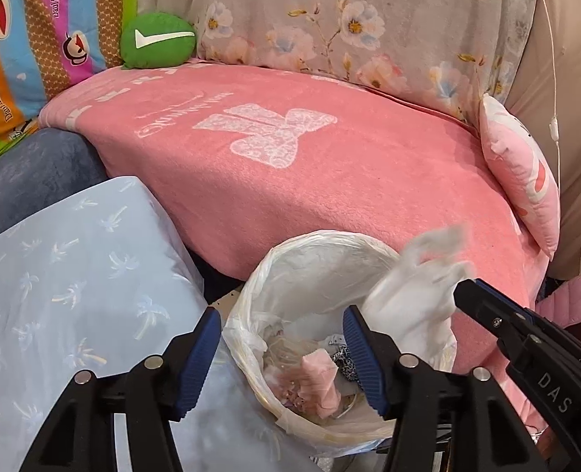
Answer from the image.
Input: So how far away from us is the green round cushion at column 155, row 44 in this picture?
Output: Around 0.769 m
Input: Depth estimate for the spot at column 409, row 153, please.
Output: Around 0.482 m
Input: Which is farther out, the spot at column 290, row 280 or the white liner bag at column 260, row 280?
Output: The spot at column 290, row 280
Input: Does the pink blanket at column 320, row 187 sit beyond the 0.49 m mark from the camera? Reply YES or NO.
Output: NO
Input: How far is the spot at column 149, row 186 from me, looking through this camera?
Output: Around 0.468 m
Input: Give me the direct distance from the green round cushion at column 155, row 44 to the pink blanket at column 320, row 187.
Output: Around 1.039 m
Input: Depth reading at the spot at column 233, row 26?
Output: Around 0.762 m
